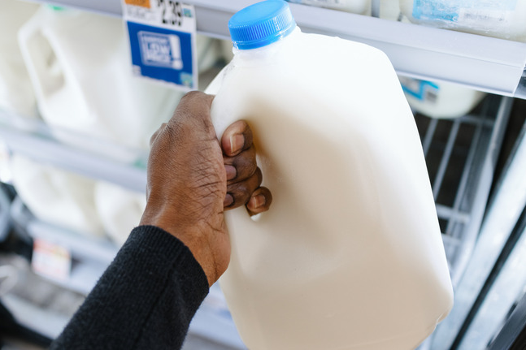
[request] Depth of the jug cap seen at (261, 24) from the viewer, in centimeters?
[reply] 48.2
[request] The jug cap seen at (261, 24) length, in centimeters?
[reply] 4.2
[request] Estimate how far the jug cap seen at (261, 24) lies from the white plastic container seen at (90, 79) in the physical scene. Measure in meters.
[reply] 0.256
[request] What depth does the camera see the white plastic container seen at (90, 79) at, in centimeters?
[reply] 69.3
